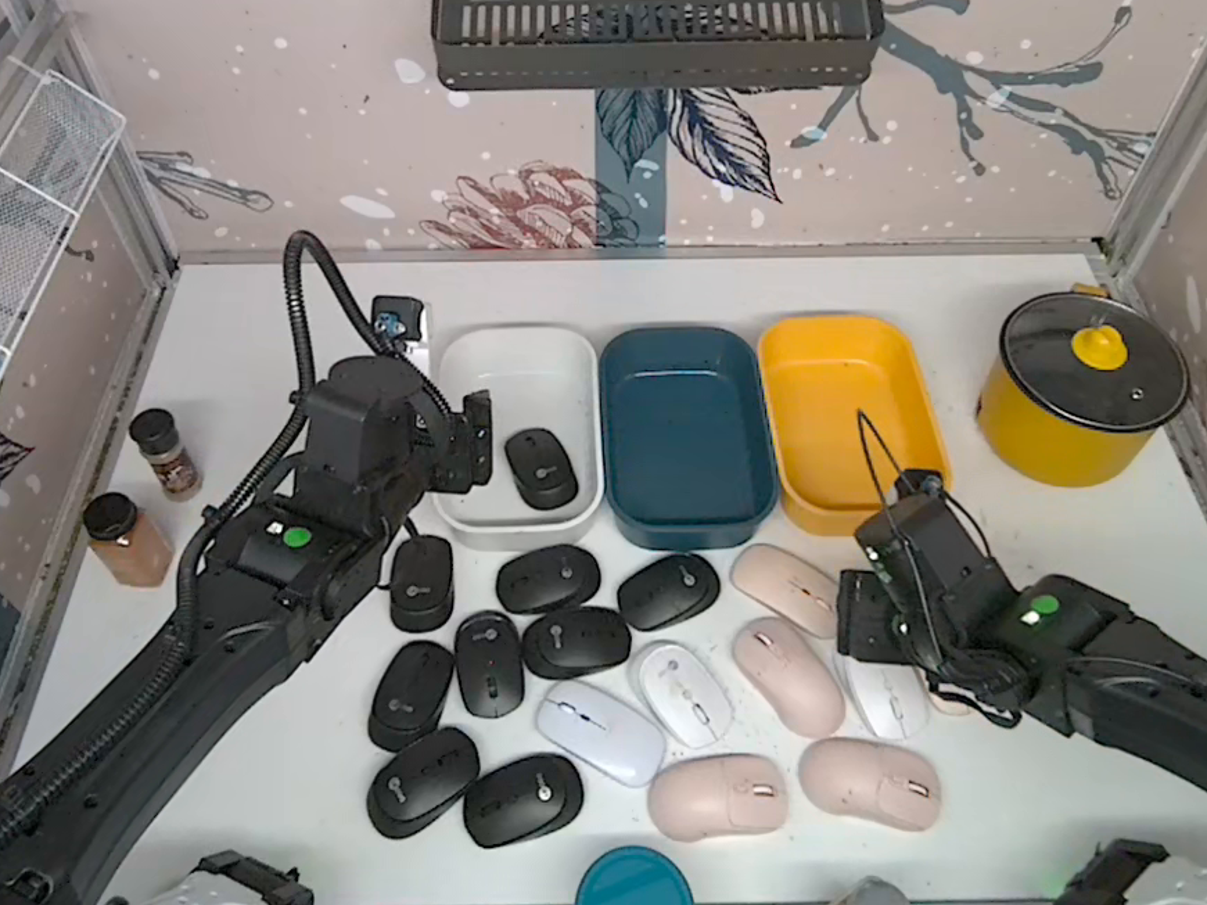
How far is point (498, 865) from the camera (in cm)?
79.5
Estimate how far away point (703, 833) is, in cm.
80.0
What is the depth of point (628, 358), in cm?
106.1
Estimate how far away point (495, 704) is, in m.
0.867
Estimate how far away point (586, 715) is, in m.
0.853
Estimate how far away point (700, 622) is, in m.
0.922
